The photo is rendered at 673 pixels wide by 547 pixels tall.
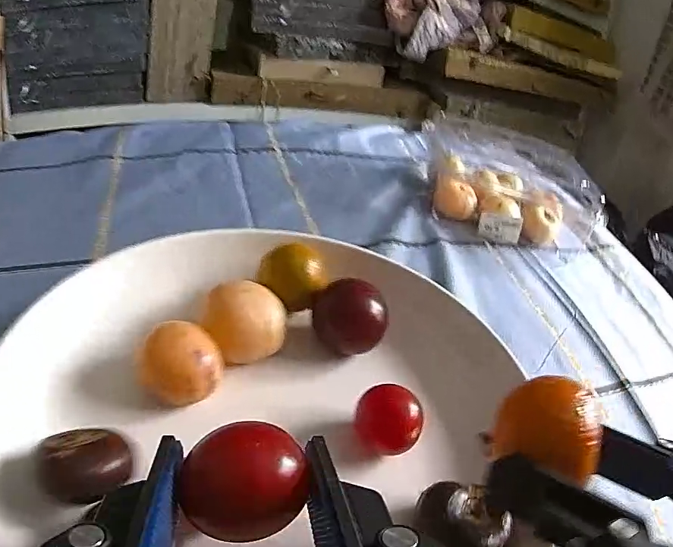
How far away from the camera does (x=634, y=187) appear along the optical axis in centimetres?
133.7

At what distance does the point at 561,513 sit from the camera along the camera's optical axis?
104mm

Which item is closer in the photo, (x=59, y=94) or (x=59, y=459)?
(x=59, y=459)

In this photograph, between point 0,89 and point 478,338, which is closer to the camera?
point 478,338

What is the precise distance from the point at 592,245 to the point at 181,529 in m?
0.466

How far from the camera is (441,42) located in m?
1.118

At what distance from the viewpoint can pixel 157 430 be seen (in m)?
0.185

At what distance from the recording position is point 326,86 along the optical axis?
1.205 metres

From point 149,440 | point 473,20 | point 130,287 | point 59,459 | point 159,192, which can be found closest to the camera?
point 59,459

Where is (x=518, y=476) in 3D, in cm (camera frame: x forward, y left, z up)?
(12.1, -5.6, -5.7)

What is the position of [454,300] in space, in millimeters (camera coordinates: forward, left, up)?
(257, -66, -14)

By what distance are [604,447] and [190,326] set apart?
18.0 centimetres

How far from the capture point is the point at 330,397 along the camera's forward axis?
222 mm

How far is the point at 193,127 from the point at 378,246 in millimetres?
261

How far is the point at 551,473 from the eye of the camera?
0.115 m

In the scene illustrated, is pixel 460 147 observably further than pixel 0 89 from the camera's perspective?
No

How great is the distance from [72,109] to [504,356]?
1.209 meters

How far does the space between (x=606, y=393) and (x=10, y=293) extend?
15.72 inches

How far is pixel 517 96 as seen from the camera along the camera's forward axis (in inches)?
51.14

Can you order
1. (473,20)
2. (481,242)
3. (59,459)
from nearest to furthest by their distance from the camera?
(59,459), (481,242), (473,20)

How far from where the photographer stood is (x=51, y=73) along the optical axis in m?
0.969

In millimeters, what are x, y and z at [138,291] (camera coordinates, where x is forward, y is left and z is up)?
(232, 104, -8)

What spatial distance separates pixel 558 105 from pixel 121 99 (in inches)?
52.54
